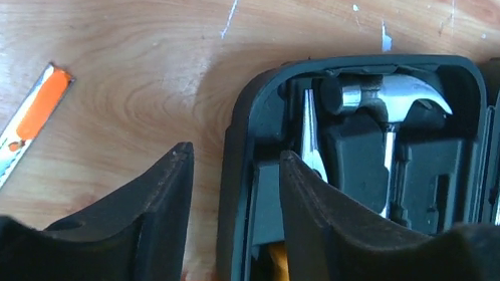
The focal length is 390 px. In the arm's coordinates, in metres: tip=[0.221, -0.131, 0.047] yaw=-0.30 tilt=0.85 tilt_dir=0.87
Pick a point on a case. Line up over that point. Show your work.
Case: at (448, 156)
Going straight down, the gripper lands at: (204, 140)
Error right in the picture: about 0.129 m
Error up in the picture: about -0.011 m
Picture right, in the arm's axes = (cos(yaw), sin(yaw)) = (cos(-0.30), sin(-0.30)) = (0.955, -0.296)
Picture up, in the arm's axes = (-sin(yaw), cos(yaw)) = (0.296, 0.955)
Move = error right * picture right + error up * picture up = 0.129 * (0.955, -0.296) + (-0.011) * (0.296, 0.955) = (0.120, -0.049) m
New position = tip + move = (0.221, -0.131) + (0.120, -0.049) = (0.341, -0.180) m
Length of the move = sqrt(0.120^2 + (-0.049)^2) = 0.130 m
Lined up to begin with (within 0.02 m)? 0.130 >= 0.02, so no
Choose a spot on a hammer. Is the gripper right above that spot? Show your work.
Hammer: at (388, 95)
Going straight down, the gripper lands at: (204, 140)
Error right in the picture: about 0.084 m
Error up in the picture: about 0.022 m
Picture right, in the arm's axes = (cos(yaw), sin(yaw)) = (cos(-0.30), sin(-0.30)) = (0.955, -0.296)
Picture up, in the arm's axes = (-sin(yaw), cos(yaw)) = (0.296, 0.955)
Move = error right * picture right + error up * picture up = 0.084 * (0.955, -0.296) + 0.022 * (0.296, 0.955) = (0.087, -0.004) m
New position = tip + move = (0.221, -0.131) + (0.087, -0.004) = (0.308, -0.135) m
Length of the move = sqrt(0.087^2 + (-0.004)^2) = 0.087 m
Lined up (within 0.02 m)? 0.087 >= 0.02, so no
